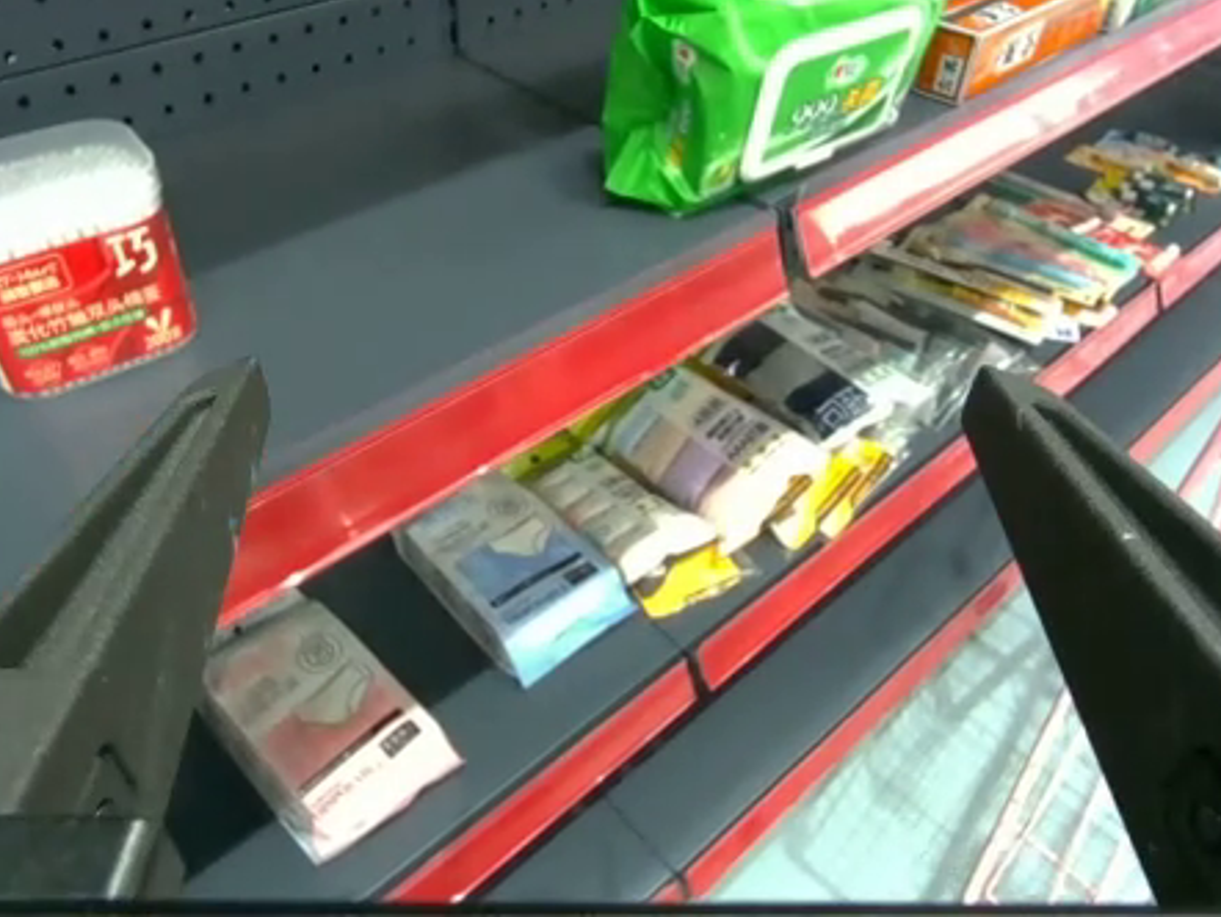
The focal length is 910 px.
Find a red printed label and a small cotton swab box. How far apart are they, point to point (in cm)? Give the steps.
Red printed label: at (78, 310), depth ≈ 36.2 cm
Small cotton swab box: at (37, 216), depth ≈ 33.9 cm
Difference in the image plane ≈ 3.2 cm
Depth difference = 36.2 - 33.9 = 2.3 cm
Distance = √(difference in the image plane² + depth difference²) = √(3.2² + 2.3²) = 3.9 cm
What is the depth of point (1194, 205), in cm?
125.4
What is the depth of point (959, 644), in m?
1.328
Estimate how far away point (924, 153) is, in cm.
53.5
